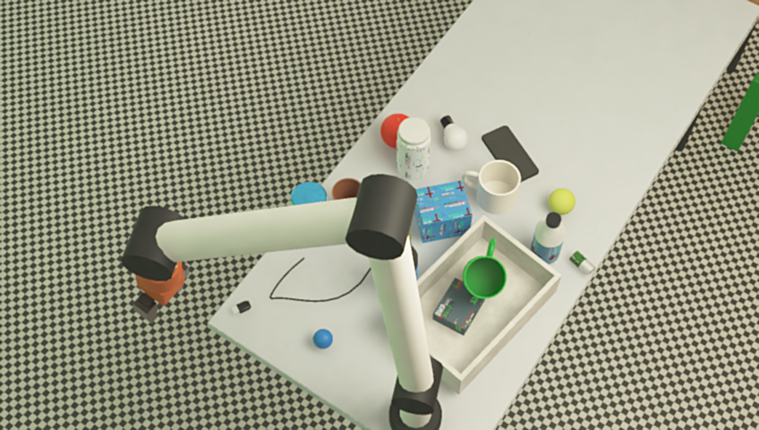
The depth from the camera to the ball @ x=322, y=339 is 2.00 m.
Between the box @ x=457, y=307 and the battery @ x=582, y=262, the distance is 0.28 m.
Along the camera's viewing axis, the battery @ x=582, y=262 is 2.10 m out.
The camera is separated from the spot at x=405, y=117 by 2.23 m.
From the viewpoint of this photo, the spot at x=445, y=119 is 2.26 m away.
